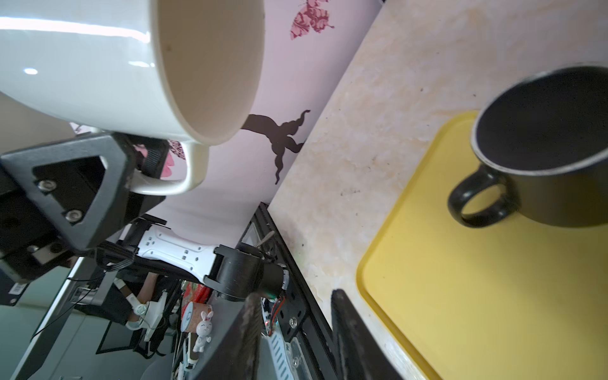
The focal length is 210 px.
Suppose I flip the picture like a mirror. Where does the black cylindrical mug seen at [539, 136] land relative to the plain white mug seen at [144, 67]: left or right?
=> Left
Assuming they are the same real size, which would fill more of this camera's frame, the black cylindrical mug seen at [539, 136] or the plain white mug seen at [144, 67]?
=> The plain white mug
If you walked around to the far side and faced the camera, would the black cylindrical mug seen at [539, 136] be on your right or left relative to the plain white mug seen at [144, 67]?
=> Left
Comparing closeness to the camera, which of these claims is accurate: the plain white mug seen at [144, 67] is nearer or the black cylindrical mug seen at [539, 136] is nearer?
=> The plain white mug is nearer
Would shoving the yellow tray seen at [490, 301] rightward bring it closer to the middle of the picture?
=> No
